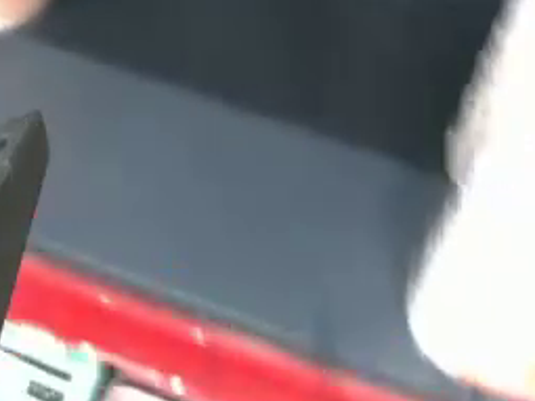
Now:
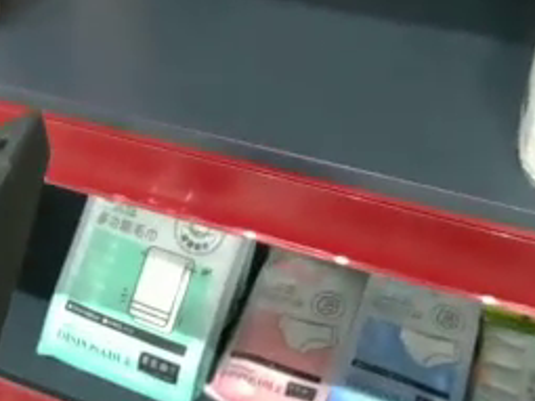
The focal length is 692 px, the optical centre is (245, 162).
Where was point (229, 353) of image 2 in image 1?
[116, 383]
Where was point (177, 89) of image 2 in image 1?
[76, 206]
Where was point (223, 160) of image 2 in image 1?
[118, 299]
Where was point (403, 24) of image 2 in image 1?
[314, 137]
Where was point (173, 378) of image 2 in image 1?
out of view
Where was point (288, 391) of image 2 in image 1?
out of view
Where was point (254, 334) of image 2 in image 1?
hidden
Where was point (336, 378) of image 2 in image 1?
out of view
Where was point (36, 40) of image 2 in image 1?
out of view
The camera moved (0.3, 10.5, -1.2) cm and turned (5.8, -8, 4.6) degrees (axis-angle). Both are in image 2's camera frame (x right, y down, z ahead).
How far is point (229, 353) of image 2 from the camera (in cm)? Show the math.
In image 1: (116, 383)
Lens distortion: small
Without the rotation = (116, 383) rotated by (-5.8, 8, -4.6) degrees = (232, 465)
Disparity in y = 465 − 353 = 112 px
Pixels from centre = 465 − 162 = 303 px
Depth = (focal length × move down − pixels from centre × move ahead) ÷ disparity = (692 × 10.5 − 303 × (-1.2)) ÷ 112 = (7266 − (-363.6)) ÷ 112 = 7629.6 ÷ 112 = 68.1 cm
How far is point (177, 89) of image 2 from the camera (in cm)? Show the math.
In image 1: (76, 206)
Lens distortion: small
Without the rotation = (76, 206) rotated by (-5.8, 8, -4.6) degrees = (181, 285)
Disparity in y = 285 − 89 = 196 px
Pixels from centre = 285 − 162 = 123 px
Depth = (focal length × move down − pixels from centre × move ahead) ÷ disparity = (692 × 10.5 − 123 × (-1.2)) ÷ 196 = (7266 − (-147.6)) ÷ 196 = 7413.6 ÷ 196 = 37.8 cm
